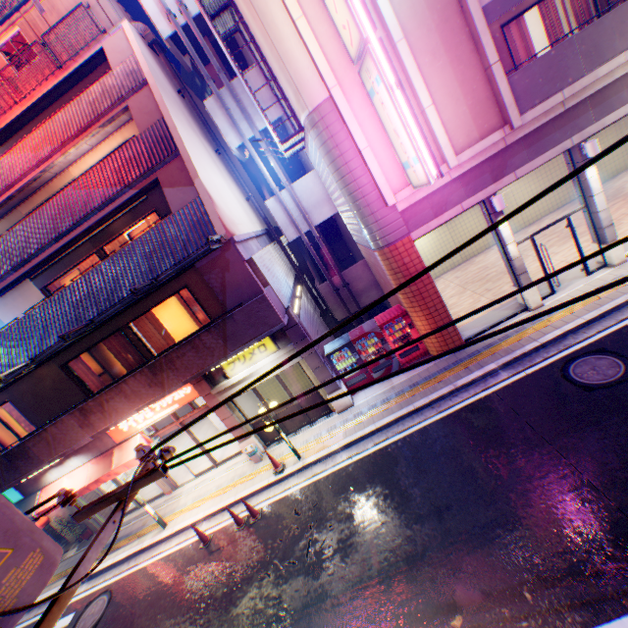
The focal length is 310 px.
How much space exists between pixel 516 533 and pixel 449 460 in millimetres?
2097

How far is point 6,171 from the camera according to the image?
12711mm

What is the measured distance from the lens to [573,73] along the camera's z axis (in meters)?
8.59

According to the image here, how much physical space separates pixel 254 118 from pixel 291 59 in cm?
525

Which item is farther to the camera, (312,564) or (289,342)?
(289,342)

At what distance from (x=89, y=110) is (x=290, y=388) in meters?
13.9

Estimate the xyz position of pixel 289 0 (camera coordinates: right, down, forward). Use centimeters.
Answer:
(-61, -791, 792)

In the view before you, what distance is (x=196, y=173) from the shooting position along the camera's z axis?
9805 millimetres

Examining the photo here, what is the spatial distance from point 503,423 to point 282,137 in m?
16.3

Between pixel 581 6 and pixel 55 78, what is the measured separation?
19.3 m

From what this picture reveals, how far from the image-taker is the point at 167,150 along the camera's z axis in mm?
10453

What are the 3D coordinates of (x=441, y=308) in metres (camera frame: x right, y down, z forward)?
(4.30, -0.18, 10.63)

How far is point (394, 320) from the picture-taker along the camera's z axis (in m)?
11.6

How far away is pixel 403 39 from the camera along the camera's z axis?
8.20m

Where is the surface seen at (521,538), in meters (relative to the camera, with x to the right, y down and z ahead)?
(3.78, 4.08, 5.72)

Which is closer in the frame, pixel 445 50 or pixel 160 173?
pixel 445 50

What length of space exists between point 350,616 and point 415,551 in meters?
1.74

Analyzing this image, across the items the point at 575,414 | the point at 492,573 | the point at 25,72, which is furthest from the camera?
the point at 25,72

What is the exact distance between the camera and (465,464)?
24.7 feet

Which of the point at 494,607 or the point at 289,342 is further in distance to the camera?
the point at 289,342

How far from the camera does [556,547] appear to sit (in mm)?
5352

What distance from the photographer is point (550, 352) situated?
9.02 meters

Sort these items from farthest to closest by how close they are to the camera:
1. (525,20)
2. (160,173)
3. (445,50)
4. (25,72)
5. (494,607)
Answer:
1. (25,72)
2. (525,20)
3. (160,173)
4. (445,50)
5. (494,607)
